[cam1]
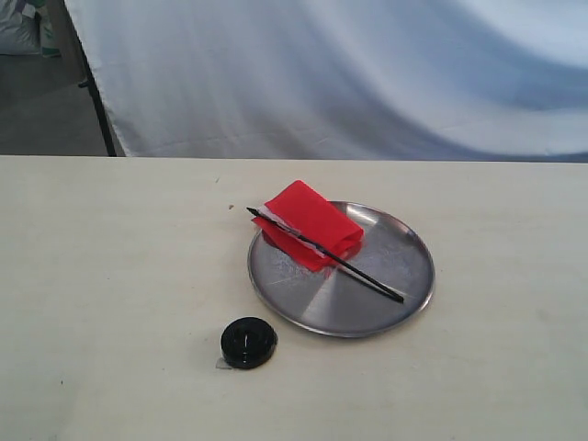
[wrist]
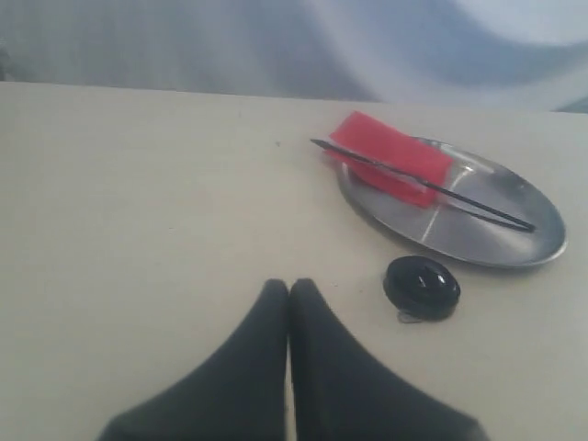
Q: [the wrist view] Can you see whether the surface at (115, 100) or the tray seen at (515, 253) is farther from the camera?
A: The surface at (115, 100) is further.
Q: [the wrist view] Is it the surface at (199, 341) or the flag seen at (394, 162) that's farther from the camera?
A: The flag seen at (394, 162) is farther.
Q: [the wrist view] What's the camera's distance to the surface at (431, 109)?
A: Its depth is about 83.9 centimeters.
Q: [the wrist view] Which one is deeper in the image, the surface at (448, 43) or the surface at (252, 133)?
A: Farther: the surface at (448, 43)
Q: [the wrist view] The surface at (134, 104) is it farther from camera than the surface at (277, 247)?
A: yes
